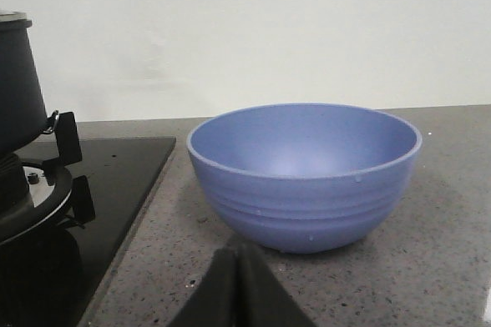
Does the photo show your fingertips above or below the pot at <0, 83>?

below

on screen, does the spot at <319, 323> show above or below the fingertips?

below

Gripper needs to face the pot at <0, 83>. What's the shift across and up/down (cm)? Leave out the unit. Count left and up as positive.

[15.6, 2.6]

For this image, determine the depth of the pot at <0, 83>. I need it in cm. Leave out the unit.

27.0

